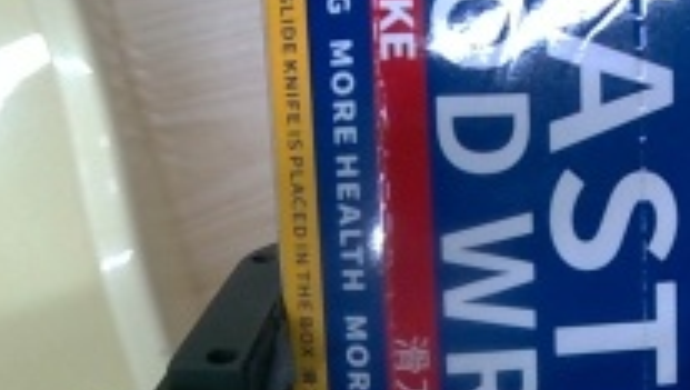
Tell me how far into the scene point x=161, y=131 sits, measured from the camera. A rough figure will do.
12 inches
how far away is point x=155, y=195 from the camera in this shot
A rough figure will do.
12 inches
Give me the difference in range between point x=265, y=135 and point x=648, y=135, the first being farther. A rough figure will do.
9 inches
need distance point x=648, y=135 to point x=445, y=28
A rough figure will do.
1 inch
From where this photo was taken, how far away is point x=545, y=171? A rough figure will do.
3 inches
